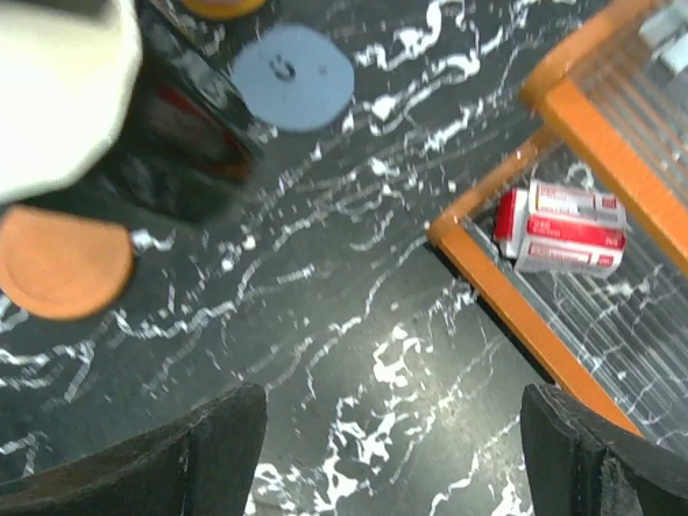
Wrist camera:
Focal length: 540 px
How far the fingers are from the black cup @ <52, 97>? 0.122 meters
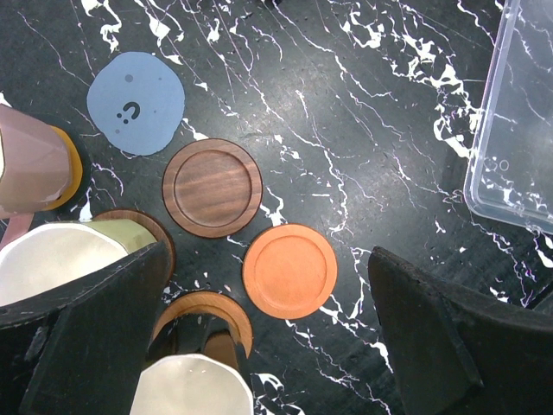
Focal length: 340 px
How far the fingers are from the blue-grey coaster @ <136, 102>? 0.220 meters
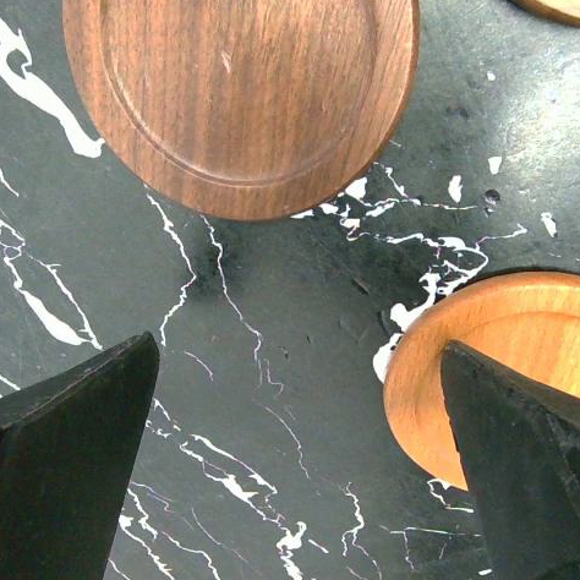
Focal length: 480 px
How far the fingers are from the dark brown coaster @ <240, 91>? 0.076 meters
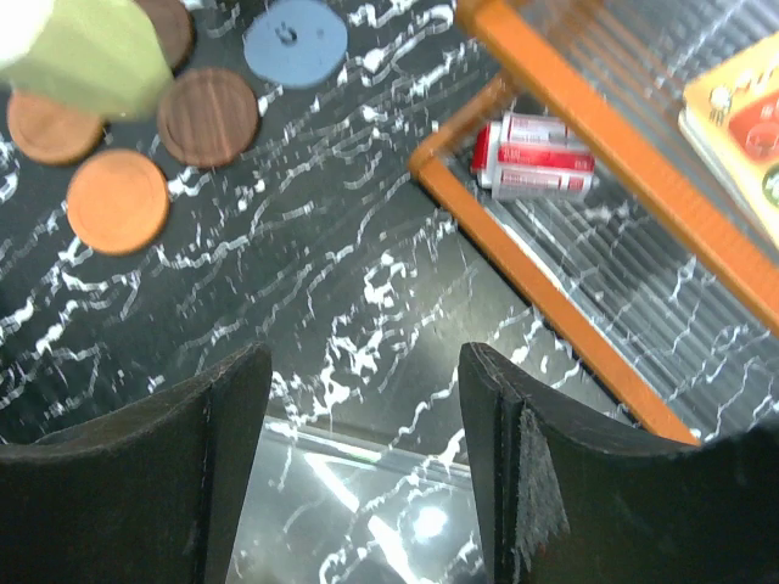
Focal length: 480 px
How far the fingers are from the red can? 0.250 meters
